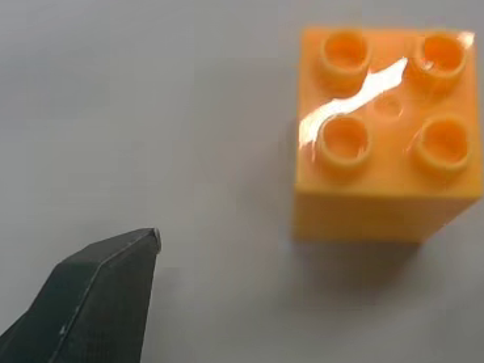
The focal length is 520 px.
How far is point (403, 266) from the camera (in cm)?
11.0
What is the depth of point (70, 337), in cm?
6.2
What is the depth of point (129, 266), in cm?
8.3
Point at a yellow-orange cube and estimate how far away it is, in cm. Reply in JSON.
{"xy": [390, 139], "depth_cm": 9.0}
